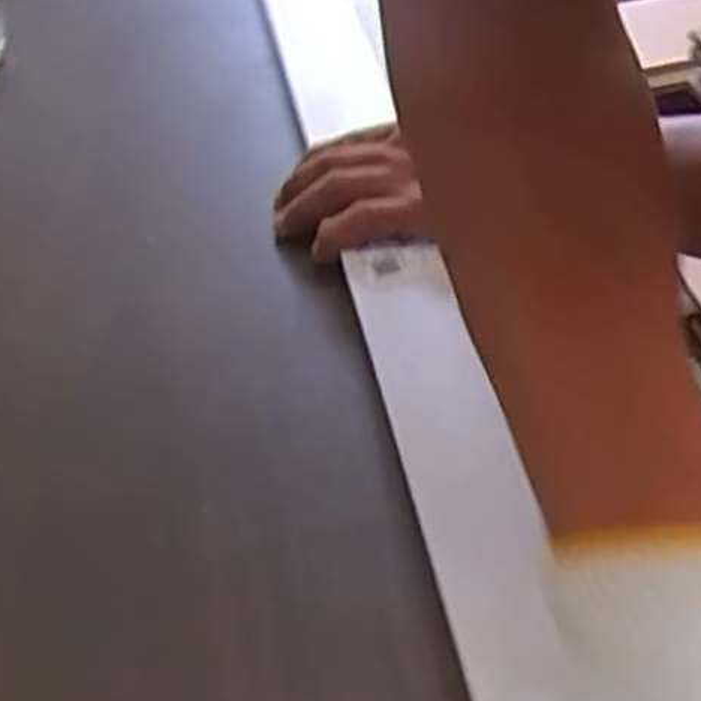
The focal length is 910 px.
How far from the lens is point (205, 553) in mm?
384

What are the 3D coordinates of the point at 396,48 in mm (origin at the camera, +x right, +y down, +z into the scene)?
(19, -108, 345)

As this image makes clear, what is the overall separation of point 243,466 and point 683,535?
225 mm

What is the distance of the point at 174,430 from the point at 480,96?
0.694 feet

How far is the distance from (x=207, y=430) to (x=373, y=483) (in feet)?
0.296

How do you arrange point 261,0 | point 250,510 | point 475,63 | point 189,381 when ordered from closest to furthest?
point 475,63 < point 250,510 < point 189,381 < point 261,0

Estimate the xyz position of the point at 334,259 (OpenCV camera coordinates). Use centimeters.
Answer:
(-0.6, -4.6, 49.9)

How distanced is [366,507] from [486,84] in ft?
0.569

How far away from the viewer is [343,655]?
0.335 m

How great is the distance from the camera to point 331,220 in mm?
493

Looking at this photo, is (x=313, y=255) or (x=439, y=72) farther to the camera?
(x=313, y=255)

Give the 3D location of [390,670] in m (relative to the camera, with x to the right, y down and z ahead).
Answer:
(0.015, 0.117, 0.325)

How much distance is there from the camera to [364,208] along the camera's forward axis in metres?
0.485

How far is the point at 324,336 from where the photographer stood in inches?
18.75

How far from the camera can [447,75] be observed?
33.3cm

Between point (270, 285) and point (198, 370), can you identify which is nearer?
point (198, 370)

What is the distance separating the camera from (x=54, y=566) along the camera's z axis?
1.285 feet

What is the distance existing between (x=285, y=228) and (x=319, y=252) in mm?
33

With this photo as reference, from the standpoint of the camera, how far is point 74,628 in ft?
1.197

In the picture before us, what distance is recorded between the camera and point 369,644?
1.099 feet

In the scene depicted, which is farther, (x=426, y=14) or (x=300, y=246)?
(x=300, y=246)

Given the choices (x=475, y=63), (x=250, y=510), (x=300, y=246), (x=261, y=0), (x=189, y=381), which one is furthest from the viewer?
(x=261, y=0)

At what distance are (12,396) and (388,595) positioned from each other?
233mm
